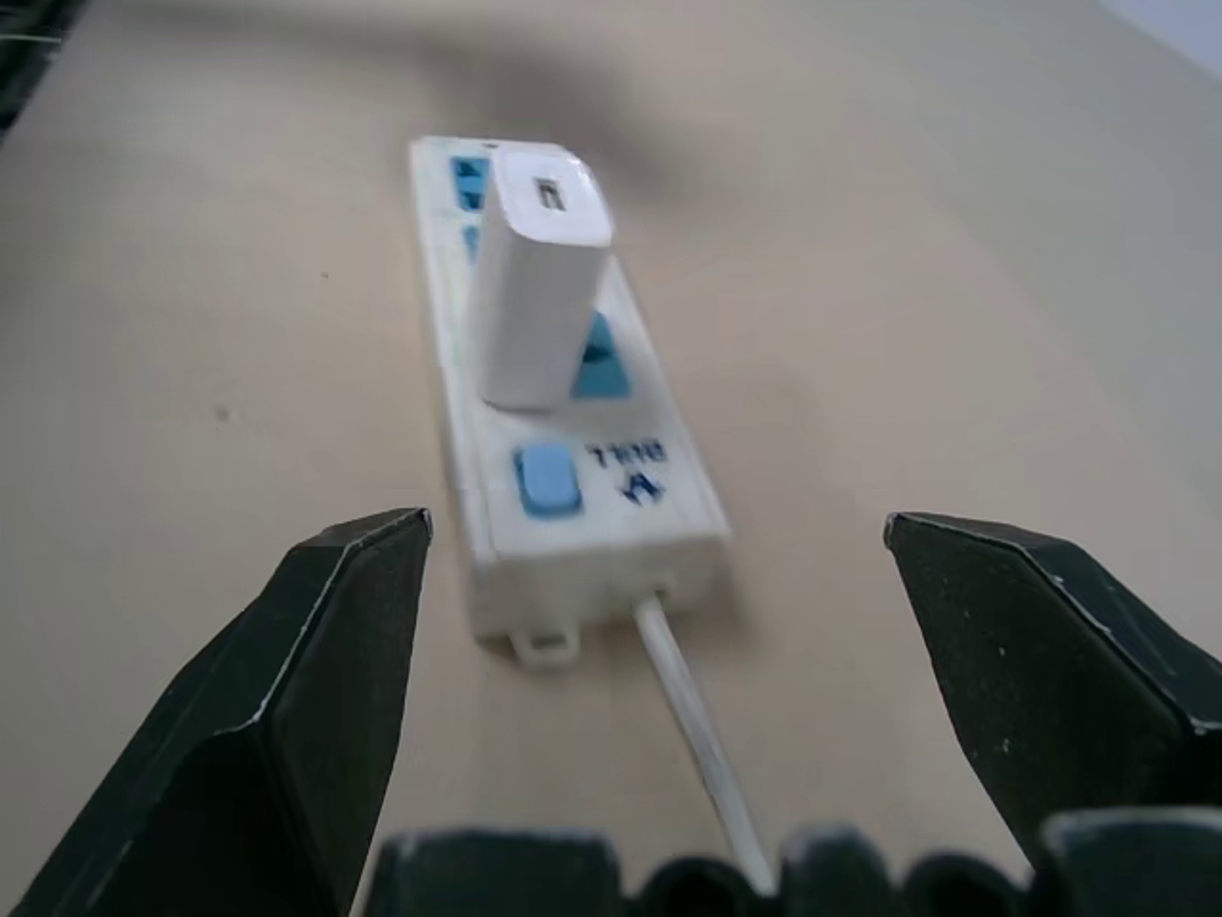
Question: longest dimension the white charger seen at (539,277)
(A) 0.06 m (B) 0.04 m
Answer: A

Question: What's the actual width across the white charger seen at (539,277)?
(A) 0.08 m (B) 0.04 m (C) 0.03 m (D) 0.06 m
Answer: C

Question: Kindly provide the distance between the white charger seen at (539,277) and the power strip seen at (575,497).
(A) 0.14 m (B) 0.05 m (C) 0.03 m (D) 0.08 m
Answer: B

